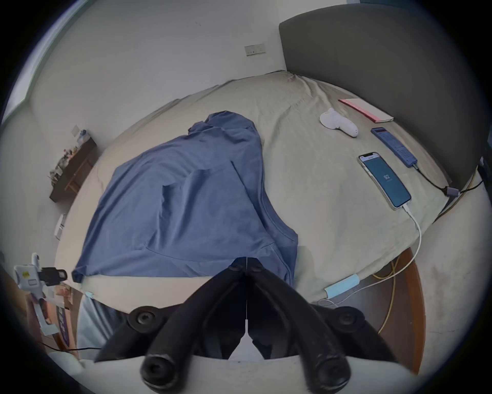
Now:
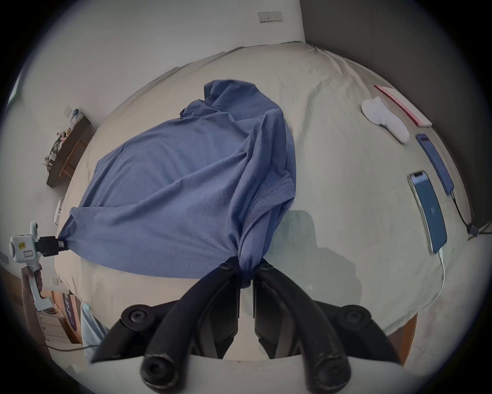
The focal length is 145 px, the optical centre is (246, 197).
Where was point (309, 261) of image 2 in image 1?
[275, 211]
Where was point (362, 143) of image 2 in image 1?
[316, 142]
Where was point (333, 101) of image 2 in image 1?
[298, 118]
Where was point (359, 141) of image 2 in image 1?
[313, 141]
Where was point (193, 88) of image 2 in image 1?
[194, 117]
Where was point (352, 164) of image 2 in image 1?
[305, 155]
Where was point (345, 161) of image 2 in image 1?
[300, 155]
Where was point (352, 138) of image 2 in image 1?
[308, 140]
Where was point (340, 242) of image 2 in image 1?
[297, 199]
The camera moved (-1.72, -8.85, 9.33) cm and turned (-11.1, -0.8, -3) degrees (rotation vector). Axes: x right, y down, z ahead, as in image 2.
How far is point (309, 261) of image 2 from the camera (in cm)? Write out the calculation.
Match in image 1: (275, 211)
Lens distortion: too large to triangulate
Depth by eye ≈ 14.0 cm
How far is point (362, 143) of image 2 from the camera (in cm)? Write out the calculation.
Match in image 1: (316, 142)
Lens distortion: too large to triangulate
Depth by eye ≈ 18.7 cm
